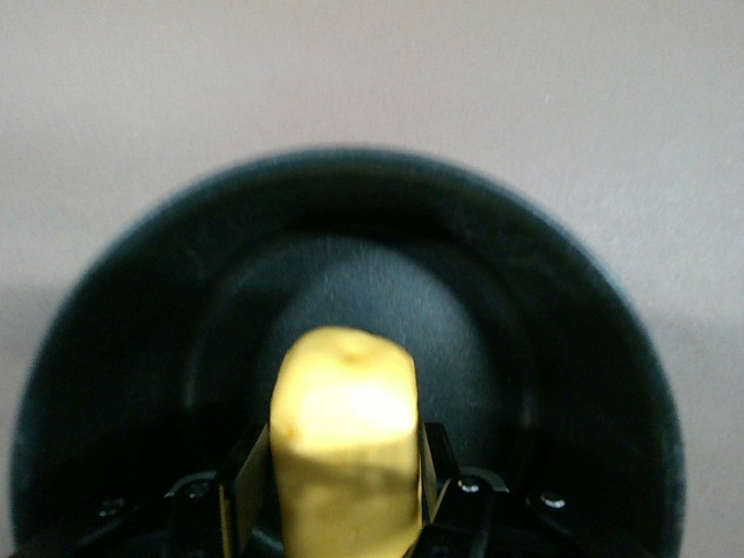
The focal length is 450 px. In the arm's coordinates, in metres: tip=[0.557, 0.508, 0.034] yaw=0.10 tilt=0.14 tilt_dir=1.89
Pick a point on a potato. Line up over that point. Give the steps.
Potato: at (347, 446)
Spot straight below the gripper: (345, 444)
Offset right in the picture ≈ 0.003 m
Offset up in the picture ≈ 0.007 m
Picture right, in the arm's axes = (cos(yaw), sin(yaw)) = (cos(0.10), sin(0.10)) = (0.995, 0.100)
Picture up, in the arm's axes = (-sin(yaw), cos(yaw)) = (-0.100, 0.995)
Move = offset right * picture right + offset up * picture up = 0.003 * (0.995, 0.100) + 0.007 * (-0.100, 0.995) = (0.002, 0.007) m
Goal = tip + move = (0.557, 0.508) + (0.002, 0.007) = (0.559, 0.515) m
Distance to move = sqrt(0.002^2 + 0.007^2) = 0.007 m
Lined up already (within 0.02 m)? 0.007 < 0.02, so yes
